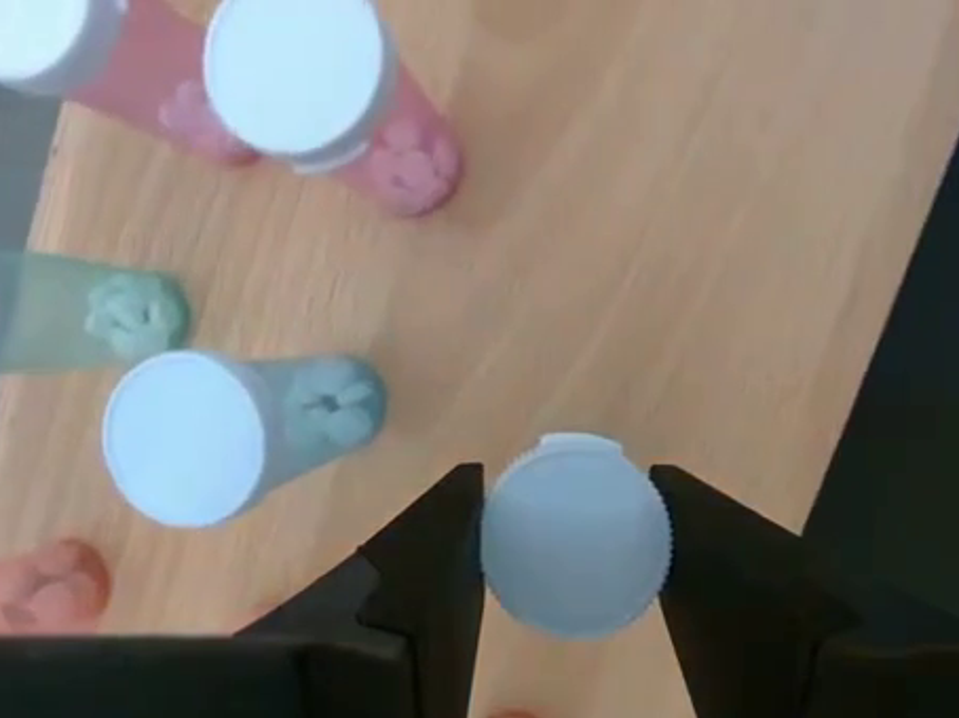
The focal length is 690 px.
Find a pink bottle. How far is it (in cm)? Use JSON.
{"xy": [104, 53], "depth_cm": 10.0}
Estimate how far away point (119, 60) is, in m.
0.103
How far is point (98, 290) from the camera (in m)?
0.131
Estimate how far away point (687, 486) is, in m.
0.097
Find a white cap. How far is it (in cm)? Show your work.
Pixel: (573, 516)
Endpoints: (503, 607), (646, 475)
Size in the image = sqrt((646 - 503)^2 + (607 - 475)^2) = 195 px
True size ≈ 2.5 cm
Distance = focal length * true size / size in the image = 690 * 2.5 / 195 = 8.8 cm
